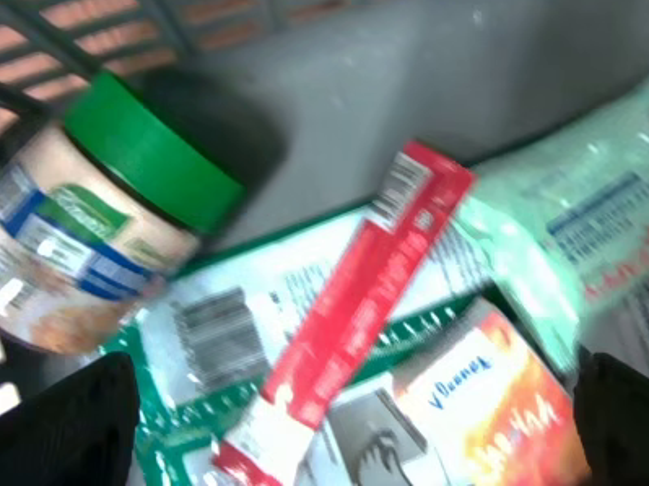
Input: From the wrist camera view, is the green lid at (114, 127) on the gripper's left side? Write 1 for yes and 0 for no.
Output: 1
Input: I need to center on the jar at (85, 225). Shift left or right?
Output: Left.
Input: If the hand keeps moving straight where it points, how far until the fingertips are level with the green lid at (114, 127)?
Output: 86 mm.
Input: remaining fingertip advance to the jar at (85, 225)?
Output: 70 mm.
